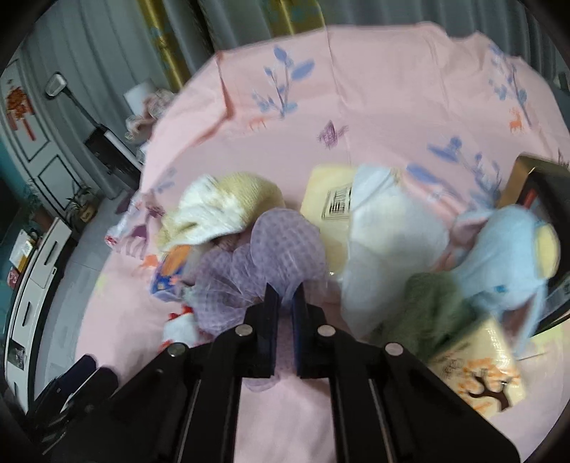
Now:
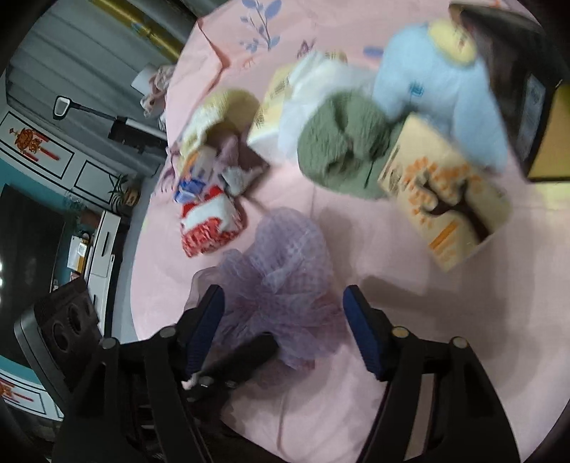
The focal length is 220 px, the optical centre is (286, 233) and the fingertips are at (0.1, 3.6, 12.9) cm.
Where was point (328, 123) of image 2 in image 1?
[424, 313]
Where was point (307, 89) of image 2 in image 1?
[373, 227]
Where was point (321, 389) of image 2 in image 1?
out of view
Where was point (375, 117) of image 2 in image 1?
[463, 315]
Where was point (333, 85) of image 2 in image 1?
[407, 236]
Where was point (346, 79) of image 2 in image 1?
[419, 230]
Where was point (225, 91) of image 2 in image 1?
[254, 181]
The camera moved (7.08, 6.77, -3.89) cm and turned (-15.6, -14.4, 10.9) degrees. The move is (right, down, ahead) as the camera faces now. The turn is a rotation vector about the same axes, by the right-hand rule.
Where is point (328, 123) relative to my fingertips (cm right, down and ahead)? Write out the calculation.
In image 1: (424, 313)
Lens distortion: too large to triangulate
Depth ~ 11.5 cm
Right of the camera ~ 2.5 cm
Down from the camera ~ -6.4 cm
From the fingertips = (right, down, depth) - fingertips = (2.5, -6.4, 11.5) - (0.1, 3.6, 12.9) = (2.4, -10.0, -1.4) cm
Between the fingers? no
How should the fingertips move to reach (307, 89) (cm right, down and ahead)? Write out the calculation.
In image 1: (373, 227)
Lens distortion: large, but it mostly cancels out here
Without the rotation = (373, 227) rotated by (15.6, 14.4, -10.9) degrees = (444, 133)
Parallax in x = 444 - 307 = 137 px
Pixels from centre = 444 - 286 = 158 px
Depth = (focal length * move right - pixels from centre * move ahead) / parallax = (220 * 7.08 - 158 * (-3.89)) / 137 = (1557.6 - (-614.62)) / 137 = 2172.22 / 137 = 15.9 cm
Right of the camera ~ 1.9 cm
Down from the camera ~ -12.5 cm
From the fingertips = (right, down, depth) - fingertips = (1.9, -12.5, 15.9) - (0.1, 3.6, 12.9) = (1.8, -16.1, 3.0) cm
Between the fingers? no
